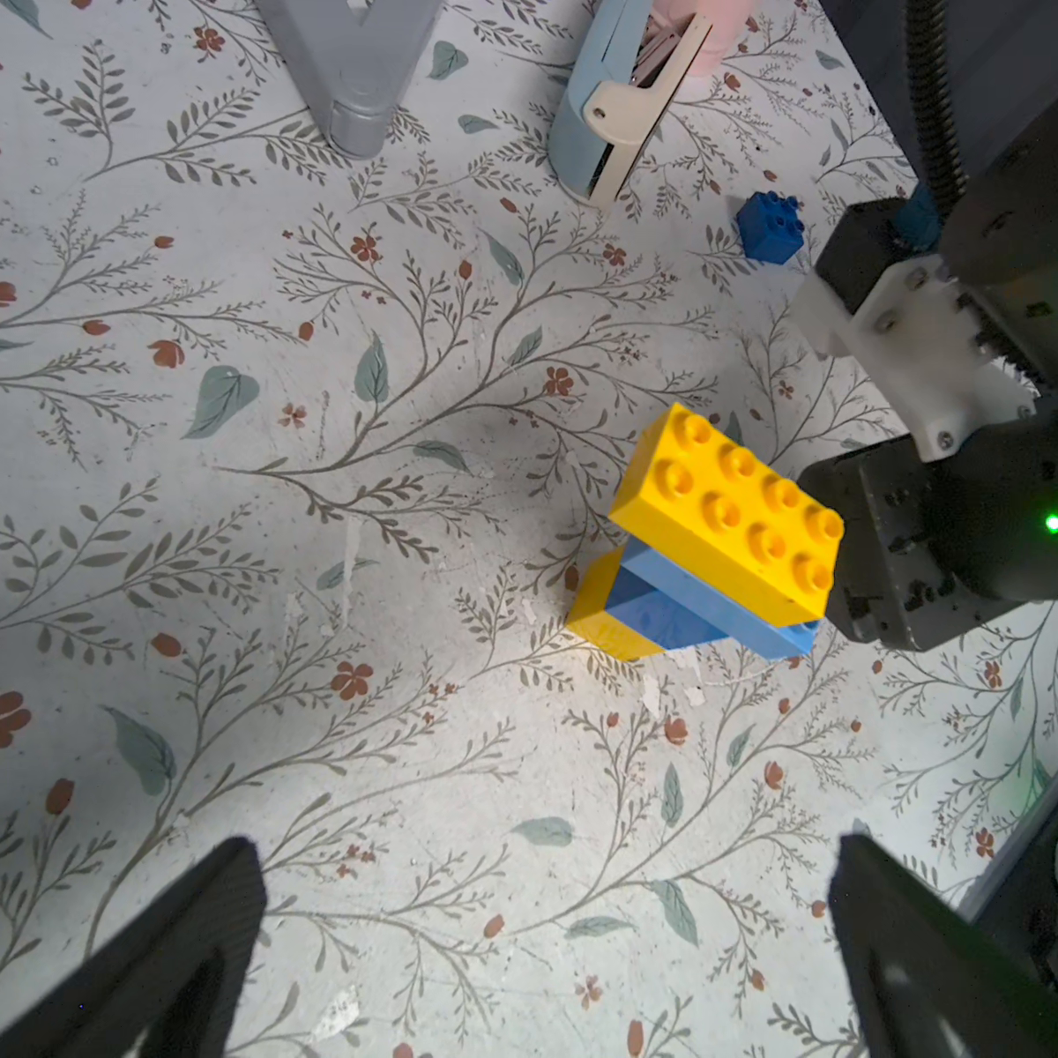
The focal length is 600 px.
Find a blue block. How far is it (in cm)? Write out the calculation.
Pixel: (681, 585)
Edge pixels: (622, 562), (811, 649)
Size in the image = √((811 - 622)² + (649 - 562)²) = 208 px
Actual size ≈ 6.3 cm
Depth = focal length · actual size / size in the image = 600 · 6.3 / 208 = 18.2 cm
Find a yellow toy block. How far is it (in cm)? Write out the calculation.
Pixel: (704, 504)
Edge pixels: (698, 577), (768, 469)
Size in the image = √((768 - 698)² + (577 - 469)²) = 129 px
Actual size ≈ 3.5 cm
Depth = focal length · actual size / size in the image = 600 · 3.5 / 129 = 16.3 cm
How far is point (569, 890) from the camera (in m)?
0.234
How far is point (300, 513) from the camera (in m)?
0.233
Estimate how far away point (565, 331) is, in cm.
30.8
